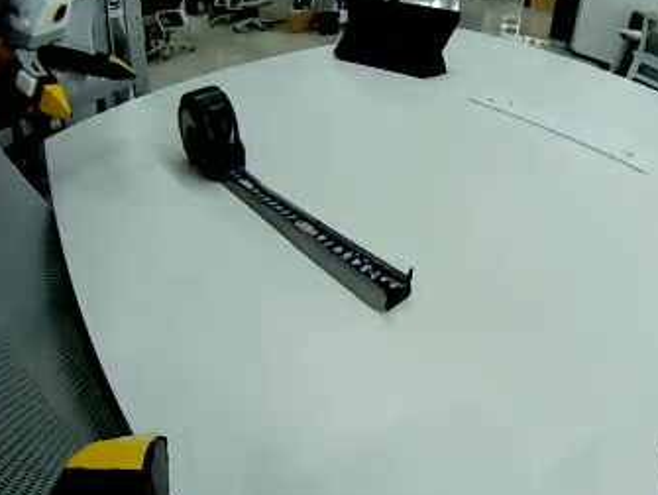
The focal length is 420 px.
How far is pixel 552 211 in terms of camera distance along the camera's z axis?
360 mm

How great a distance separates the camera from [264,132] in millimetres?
511

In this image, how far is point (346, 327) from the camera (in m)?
0.27

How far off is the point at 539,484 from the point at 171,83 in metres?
3.58

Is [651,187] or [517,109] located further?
[517,109]

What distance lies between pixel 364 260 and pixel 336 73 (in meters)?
0.53

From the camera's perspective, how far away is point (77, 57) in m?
0.42

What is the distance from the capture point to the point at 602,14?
3770 mm

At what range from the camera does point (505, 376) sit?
0.23 m

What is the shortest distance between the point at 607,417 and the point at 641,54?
9.680ft

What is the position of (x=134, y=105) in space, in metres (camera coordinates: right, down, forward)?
(-0.352, -0.245, 0.652)

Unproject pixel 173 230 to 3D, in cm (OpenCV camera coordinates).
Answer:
(-14.0, -1.5, 35.7)

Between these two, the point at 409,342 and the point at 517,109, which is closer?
the point at 409,342

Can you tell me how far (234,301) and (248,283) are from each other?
0.02 meters

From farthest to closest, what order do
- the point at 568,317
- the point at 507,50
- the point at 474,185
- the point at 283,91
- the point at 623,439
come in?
the point at 507,50 → the point at 283,91 → the point at 474,185 → the point at 568,317 → the point at 623,439

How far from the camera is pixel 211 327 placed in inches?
10.63

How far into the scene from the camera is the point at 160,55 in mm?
3932

